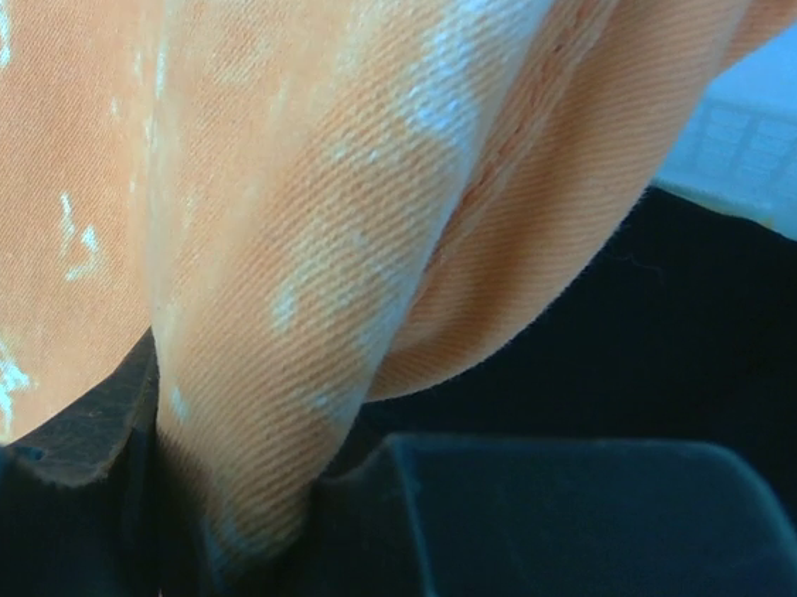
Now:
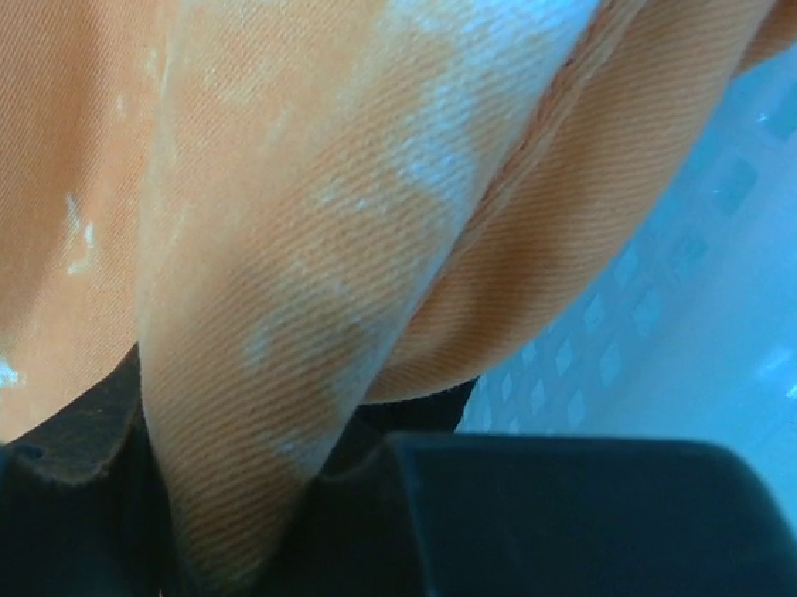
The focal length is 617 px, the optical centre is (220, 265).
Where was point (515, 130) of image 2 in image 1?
moved
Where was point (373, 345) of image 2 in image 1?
moved
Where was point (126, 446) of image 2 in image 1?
on the gripper
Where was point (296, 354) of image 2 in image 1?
moved
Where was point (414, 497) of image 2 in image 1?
on the gripper
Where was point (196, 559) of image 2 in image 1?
moved
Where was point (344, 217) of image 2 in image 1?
moved
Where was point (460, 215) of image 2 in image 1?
moved
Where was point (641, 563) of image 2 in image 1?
on the gripper
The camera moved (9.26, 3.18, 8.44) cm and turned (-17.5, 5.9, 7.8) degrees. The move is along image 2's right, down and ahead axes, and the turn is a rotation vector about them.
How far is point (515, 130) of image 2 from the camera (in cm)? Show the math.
In image 1: it moved, so can't triangulate
Depth ≈ 6.8 cm
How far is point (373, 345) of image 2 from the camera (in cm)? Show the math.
In image 1: it moved, so can't triangulate
Depth ≈ 7.2 cm
